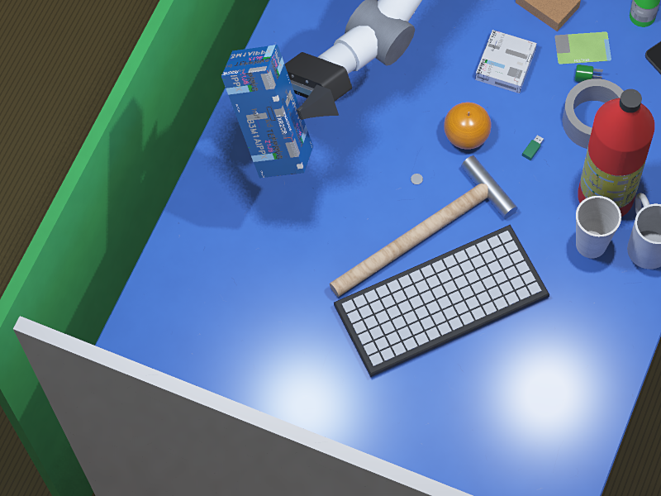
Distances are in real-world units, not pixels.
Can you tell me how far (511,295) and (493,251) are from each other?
7.8cm

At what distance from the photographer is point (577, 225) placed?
8.932 feet

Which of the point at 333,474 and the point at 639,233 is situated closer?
the point at 333,474

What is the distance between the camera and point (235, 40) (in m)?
3.270

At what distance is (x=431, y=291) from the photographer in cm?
276.7

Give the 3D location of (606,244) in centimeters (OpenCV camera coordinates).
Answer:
(41.5, -0.6, 274.8)

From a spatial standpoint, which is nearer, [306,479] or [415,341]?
[306,479]

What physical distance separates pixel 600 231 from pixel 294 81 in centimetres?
52.8

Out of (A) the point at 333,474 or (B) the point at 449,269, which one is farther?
(B) the point at 449,269

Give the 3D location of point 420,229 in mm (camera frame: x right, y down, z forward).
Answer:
(138, -29, 2797)

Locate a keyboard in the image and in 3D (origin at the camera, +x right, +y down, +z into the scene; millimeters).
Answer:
(440, 300), at (167, 79, 2758)

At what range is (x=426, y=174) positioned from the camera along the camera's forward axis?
2.864 m

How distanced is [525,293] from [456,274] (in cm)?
10.8

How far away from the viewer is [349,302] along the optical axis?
2.759m

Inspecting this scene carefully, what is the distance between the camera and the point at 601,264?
9.167 ft

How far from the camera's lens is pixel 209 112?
3.276m

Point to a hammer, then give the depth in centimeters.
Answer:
[431, 225], 280.1 centimeters

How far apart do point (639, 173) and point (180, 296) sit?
718 mm

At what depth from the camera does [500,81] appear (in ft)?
9.534
